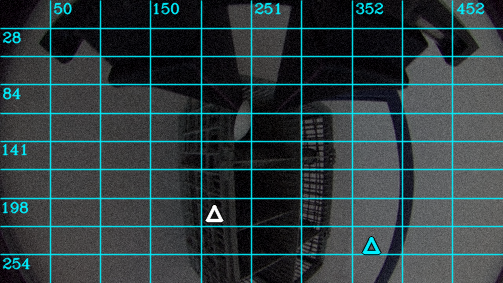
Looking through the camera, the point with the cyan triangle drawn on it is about 0.581 m away.
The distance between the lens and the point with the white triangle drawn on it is 0.125 m.
